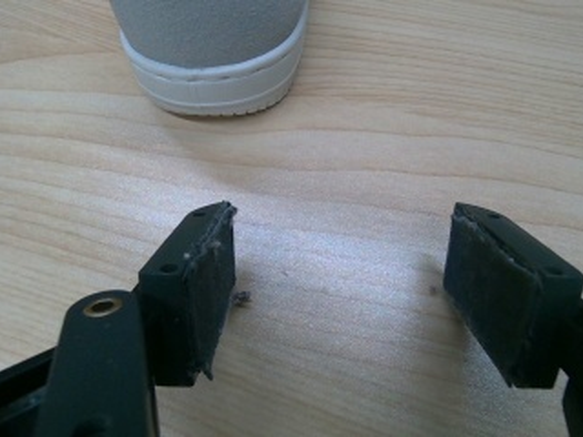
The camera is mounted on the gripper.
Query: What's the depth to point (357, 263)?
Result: 10.8 cm
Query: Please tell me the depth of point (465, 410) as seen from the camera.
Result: 8.9 cm
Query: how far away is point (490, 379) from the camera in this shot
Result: 9.2 cm
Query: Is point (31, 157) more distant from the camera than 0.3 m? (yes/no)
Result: No
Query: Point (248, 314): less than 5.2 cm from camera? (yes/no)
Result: No
